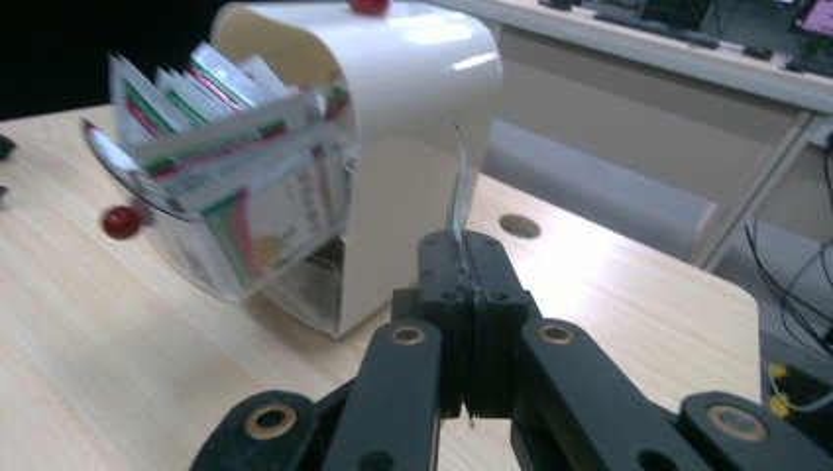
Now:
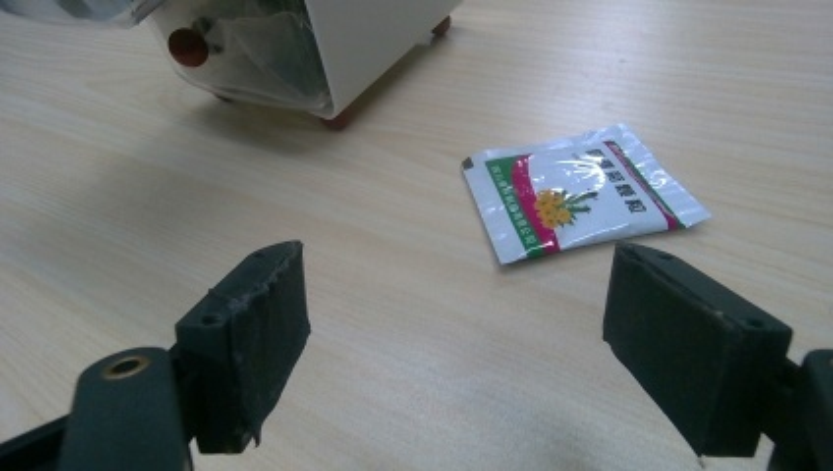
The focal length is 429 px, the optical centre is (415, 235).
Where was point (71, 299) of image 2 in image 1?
[102, 440]
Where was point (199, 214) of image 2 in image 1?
[215, 386]
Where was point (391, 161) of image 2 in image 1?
hidden
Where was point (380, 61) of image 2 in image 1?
[381, 298]
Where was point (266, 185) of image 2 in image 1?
[271, 374]
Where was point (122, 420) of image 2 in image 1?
on the gripper
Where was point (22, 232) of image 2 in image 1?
[75, 359]
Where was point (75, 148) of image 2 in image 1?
[131, 284]
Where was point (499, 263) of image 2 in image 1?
out of view
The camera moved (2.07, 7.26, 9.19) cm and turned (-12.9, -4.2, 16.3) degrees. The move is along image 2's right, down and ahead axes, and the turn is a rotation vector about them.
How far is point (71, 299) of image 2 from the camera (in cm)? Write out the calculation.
In image 1: (102, 440)
Lens distortion: small
Corrected for the turn = (102, 440) rotated by (12.9, 4.2, -16.3) degrees = (220, 389)
Disparity in x = 220 - 71 = 149 px
Pixels from centre = 220 - 415 = -195 px
Depth = (focal length * move right - pixels from centre * move ahead) / disparity = (429 * 2.07 - (-195) * 9.19) / 149 = (888.03 - (-1792.05)) / 149 = 2680.08 / 149 = 18.0 cm
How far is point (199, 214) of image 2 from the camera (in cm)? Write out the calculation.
In image 1: (215, 386)
Lens distortion: small
Corrected for the turn = (215, 386) rotated by (12.9, 4.2, -16.3) degrees = (295, 323)
Disparity in y = 323 - 214 = 109 px
Pixels from centre = 323 - 235 = 88 px
Depth = (focal length * move down - pixels from centre * move ahead) / disparity = (429 * 7.26 - 88 * 9.19) / 109 = (3114.54 - 808.72) / 109 = 2305.82 / 109 = 21.2 cm
